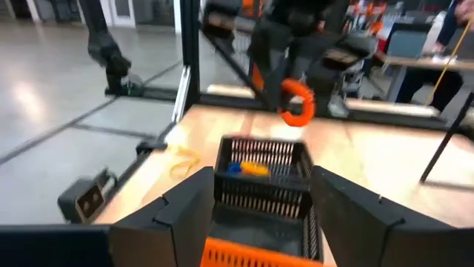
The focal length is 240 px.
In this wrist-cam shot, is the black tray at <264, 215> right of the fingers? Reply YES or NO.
YES
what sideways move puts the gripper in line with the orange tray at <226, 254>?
left 2.3 cm
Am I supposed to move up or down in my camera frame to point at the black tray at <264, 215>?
down
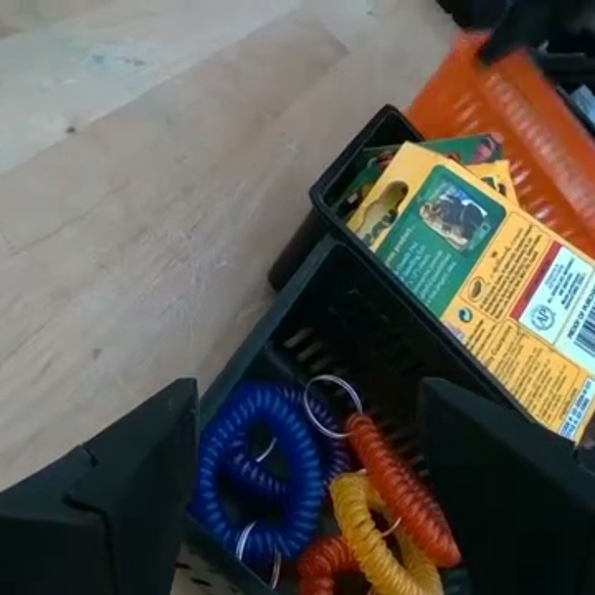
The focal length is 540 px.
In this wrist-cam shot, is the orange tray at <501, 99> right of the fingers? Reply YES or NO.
YES
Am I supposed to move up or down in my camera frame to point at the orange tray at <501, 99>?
up
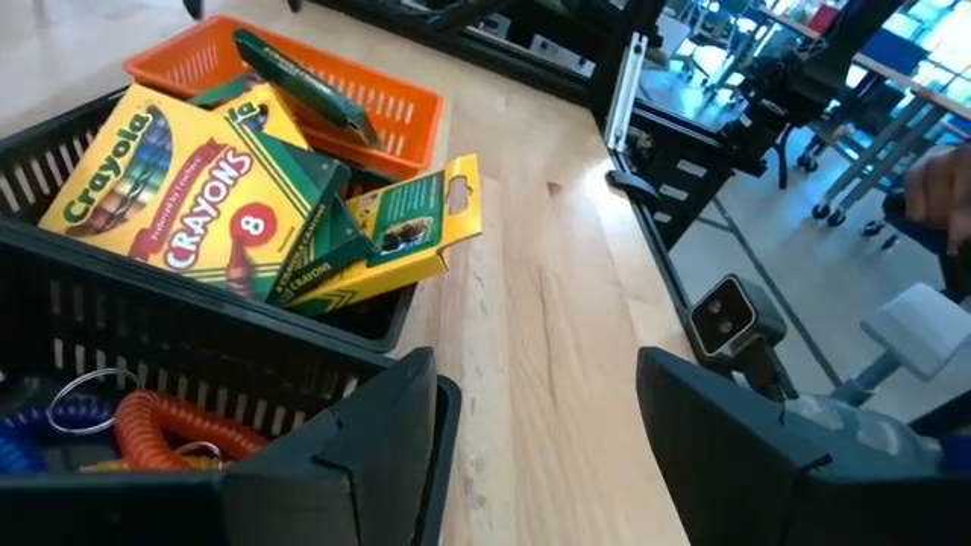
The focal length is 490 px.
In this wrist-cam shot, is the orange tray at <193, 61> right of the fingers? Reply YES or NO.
NO
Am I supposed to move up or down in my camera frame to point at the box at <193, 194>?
up
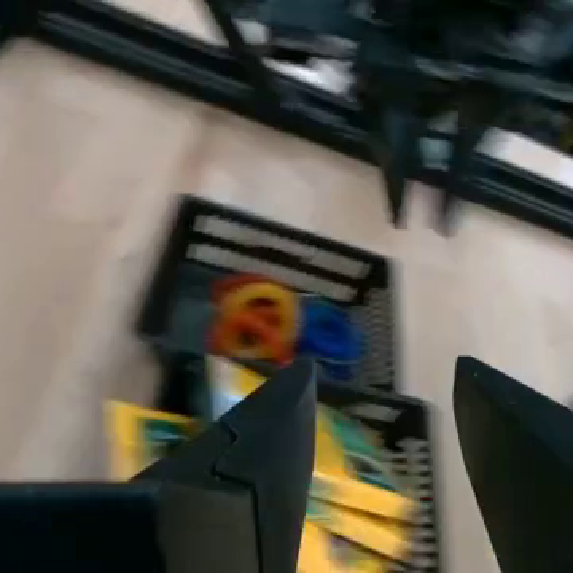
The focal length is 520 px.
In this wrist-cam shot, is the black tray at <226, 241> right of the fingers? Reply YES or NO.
NO
